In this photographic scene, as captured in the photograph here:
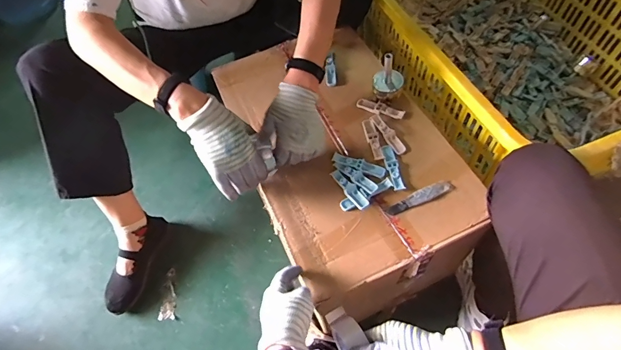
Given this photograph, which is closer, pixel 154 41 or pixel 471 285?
pixel 471 285

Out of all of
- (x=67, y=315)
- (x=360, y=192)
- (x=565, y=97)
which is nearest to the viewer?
(x=360, y=192)

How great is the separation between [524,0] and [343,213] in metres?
1.024

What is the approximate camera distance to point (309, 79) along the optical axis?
0.646 meters

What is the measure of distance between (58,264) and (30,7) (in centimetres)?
114.4

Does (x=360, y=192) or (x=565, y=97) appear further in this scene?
(x=565, y=97)

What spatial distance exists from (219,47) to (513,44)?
3.031 ft

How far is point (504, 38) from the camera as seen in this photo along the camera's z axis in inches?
44.43

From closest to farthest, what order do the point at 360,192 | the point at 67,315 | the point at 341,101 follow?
the point at 360,192 → the point at 341,101 → the point at 67,315

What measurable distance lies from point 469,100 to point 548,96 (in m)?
0.515

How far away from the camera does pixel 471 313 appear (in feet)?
2.609

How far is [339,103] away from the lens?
0.757m

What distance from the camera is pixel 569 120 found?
101.1 cm

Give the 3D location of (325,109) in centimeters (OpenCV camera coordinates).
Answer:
(3.1, -13.6, 76.0)

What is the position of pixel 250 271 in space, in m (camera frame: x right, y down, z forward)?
(-0.148, 0.241, 0.917)

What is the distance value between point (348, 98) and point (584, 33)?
0.791 metres

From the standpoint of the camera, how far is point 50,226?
0.978 metres

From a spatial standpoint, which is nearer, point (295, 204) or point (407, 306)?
point (295, 204)

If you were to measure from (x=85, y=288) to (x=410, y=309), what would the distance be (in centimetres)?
77.8

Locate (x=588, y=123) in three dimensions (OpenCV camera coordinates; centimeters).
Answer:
(72.9, -13.4, 96.6)

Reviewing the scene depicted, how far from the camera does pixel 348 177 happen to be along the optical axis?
66.2 centimetres

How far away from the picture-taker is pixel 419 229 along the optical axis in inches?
24.19

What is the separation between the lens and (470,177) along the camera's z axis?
64.9cm
